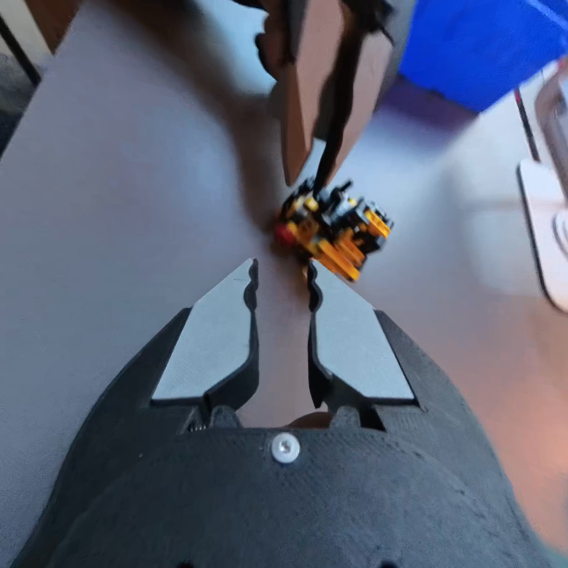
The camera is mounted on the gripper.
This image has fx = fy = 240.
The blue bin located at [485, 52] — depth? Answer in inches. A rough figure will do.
11 inches.
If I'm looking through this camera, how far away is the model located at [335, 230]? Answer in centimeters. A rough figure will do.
17 centimeters.
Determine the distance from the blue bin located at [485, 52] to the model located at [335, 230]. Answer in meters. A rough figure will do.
0.33 meters.
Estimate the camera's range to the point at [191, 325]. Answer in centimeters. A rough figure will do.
9 centimeters.
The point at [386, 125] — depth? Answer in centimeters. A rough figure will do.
28 centimeters.
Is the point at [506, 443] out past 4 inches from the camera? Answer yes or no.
Yes.
